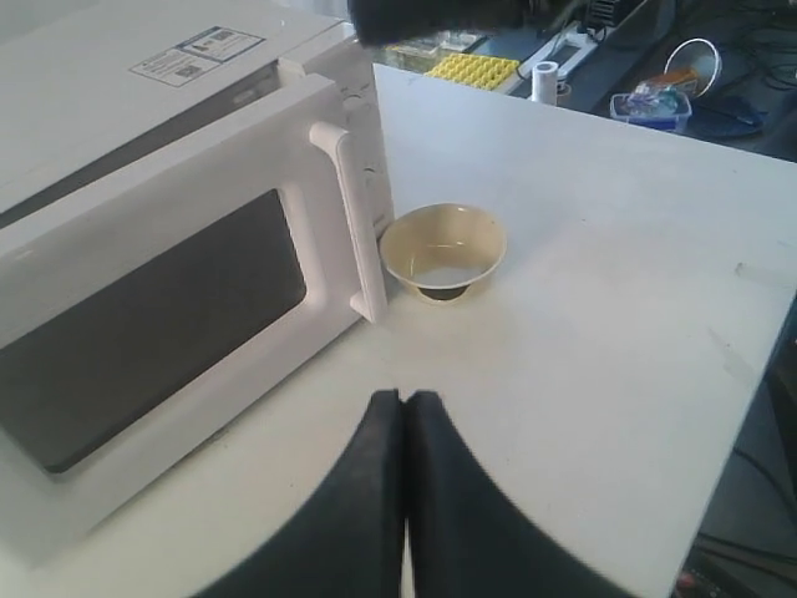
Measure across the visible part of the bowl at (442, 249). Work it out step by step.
Actual size ~ 11.9 cm
Edge pixels: (397, 278), (490, 214)
Size in pixels = sqrt((490 - 397)**2 + (278 - 214)**2) = 113 px
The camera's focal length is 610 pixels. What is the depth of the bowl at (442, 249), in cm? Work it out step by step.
Depth = focal length * actual size / size in pixels = 610 * 11.9 / 113 = 64.2 cm
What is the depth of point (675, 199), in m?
0.71
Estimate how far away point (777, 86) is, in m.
2.44
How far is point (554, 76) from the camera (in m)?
2.08
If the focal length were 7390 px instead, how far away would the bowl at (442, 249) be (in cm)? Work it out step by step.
Depth = focal length * actual size / size in pixels = 7390 * 11.9 / 113 = 778.2 cm
